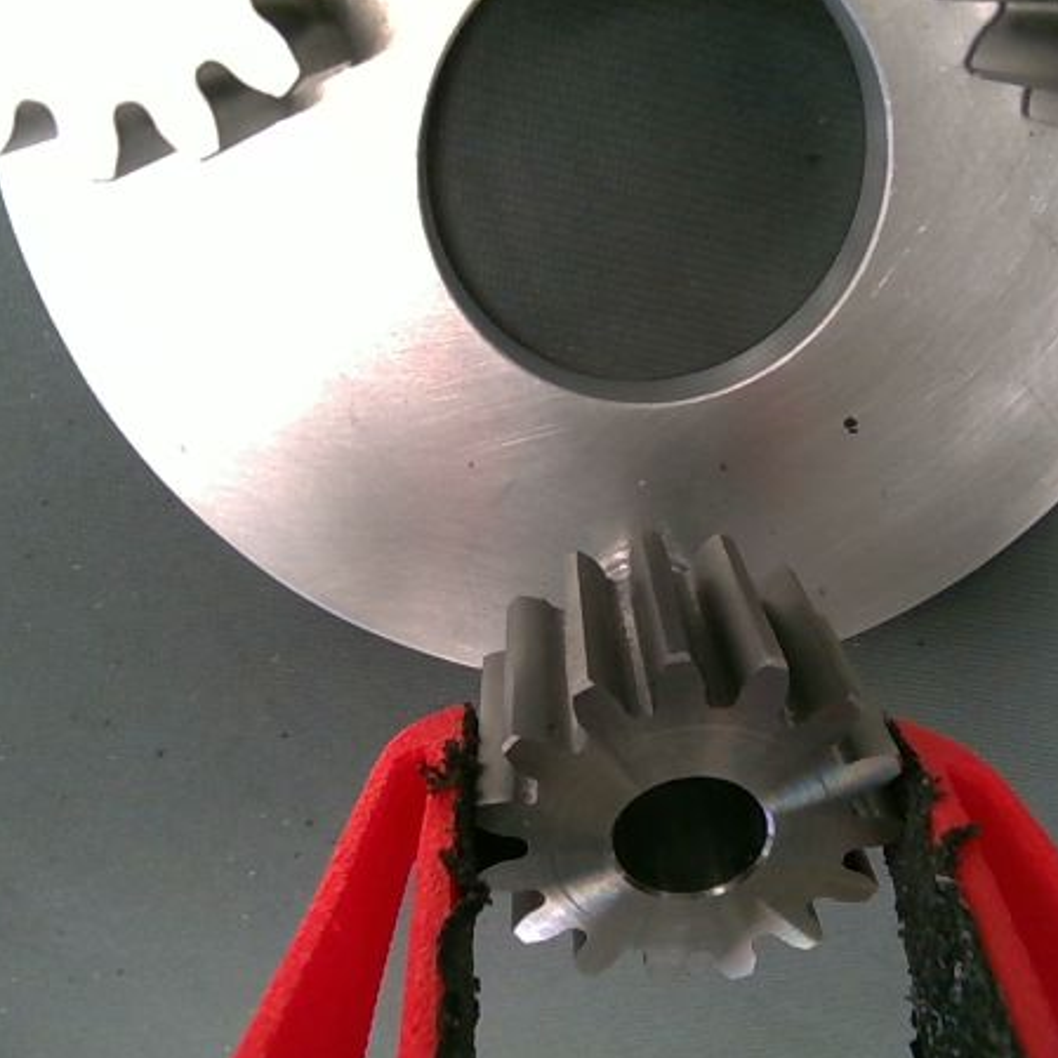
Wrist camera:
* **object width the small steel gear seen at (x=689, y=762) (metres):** 0.038
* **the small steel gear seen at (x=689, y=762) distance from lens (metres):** 0.082
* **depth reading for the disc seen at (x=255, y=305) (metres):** 0.102
